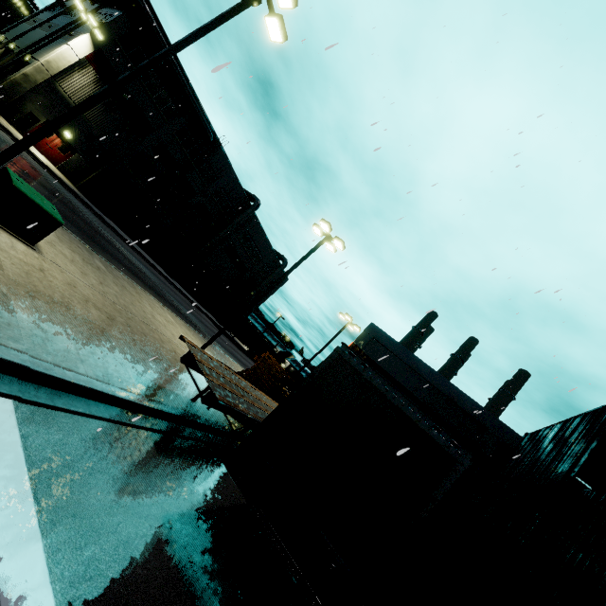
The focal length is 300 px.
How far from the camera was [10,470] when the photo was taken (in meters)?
3.40

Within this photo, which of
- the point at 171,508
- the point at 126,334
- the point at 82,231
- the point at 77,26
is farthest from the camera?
the point at 77,26

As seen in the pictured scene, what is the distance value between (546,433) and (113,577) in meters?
11.9

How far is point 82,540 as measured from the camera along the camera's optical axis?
3.49 meters

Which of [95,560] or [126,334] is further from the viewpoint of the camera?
[126,334]

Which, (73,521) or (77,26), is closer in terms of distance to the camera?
(73,521)

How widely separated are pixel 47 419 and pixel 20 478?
118 centimetres

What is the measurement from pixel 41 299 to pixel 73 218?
14.5 m

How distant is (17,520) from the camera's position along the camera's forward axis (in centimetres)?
307

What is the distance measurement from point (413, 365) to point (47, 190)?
26.7 meters

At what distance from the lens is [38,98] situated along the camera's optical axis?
24.0m

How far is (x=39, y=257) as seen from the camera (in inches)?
319

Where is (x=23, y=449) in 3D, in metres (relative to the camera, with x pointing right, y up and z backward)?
(-3.44, -1.80, -3.72)

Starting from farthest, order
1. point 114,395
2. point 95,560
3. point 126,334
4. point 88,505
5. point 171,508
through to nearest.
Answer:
point 126,334 > point 114,395 > point 171,508 > point 88,505 > point 95,560

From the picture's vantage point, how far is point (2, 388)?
406 cm

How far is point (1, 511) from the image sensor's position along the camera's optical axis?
301 cm

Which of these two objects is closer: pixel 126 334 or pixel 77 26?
pixel 126 334

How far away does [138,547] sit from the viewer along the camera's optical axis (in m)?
4.04

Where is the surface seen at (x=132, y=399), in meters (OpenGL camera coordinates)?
(-3.55, -2.00, -6.30)

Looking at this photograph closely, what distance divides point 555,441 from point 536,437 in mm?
2299

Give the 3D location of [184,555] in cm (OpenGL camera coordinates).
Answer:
(-181, -384, -461)

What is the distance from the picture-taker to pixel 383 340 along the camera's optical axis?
25234mm

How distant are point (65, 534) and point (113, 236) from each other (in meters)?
27.8
